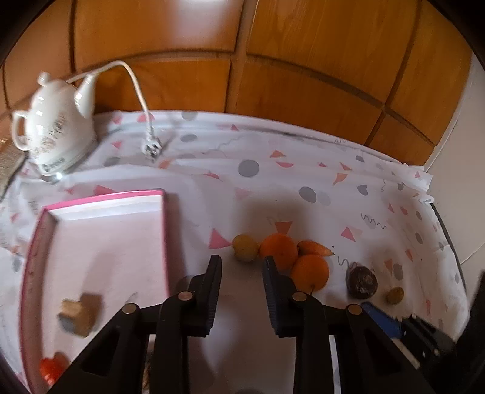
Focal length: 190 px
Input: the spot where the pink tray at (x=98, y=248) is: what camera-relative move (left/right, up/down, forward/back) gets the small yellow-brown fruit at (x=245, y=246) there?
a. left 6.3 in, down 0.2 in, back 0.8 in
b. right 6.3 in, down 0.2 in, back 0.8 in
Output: a. left 6.3 in, down 0.2 in, back 0.8 in
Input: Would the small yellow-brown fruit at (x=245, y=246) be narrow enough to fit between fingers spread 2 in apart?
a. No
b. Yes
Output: b. Yes
